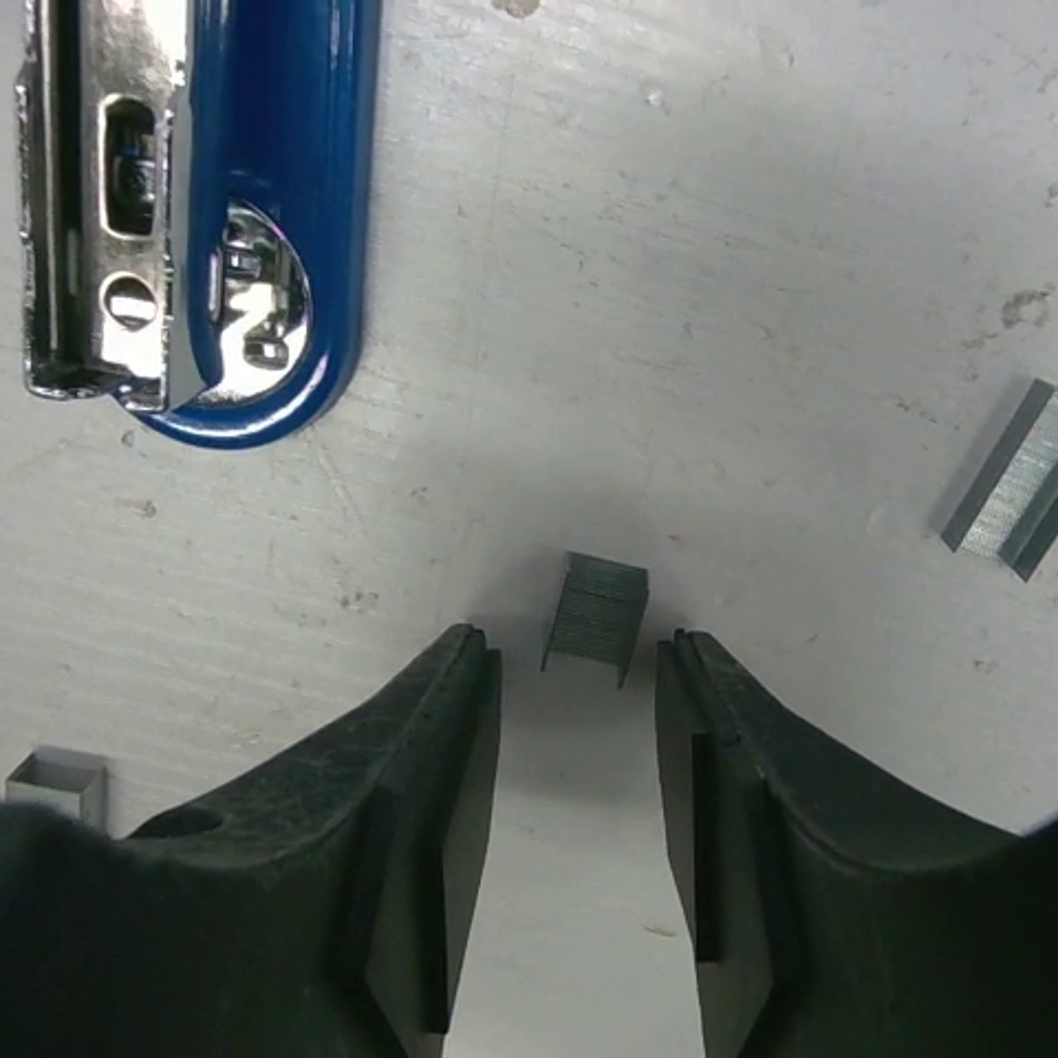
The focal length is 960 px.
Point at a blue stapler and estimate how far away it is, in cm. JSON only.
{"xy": [195, 100], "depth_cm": 9.8}
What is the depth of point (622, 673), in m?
0.152
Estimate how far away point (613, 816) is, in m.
0.163
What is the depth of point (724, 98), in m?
0.121
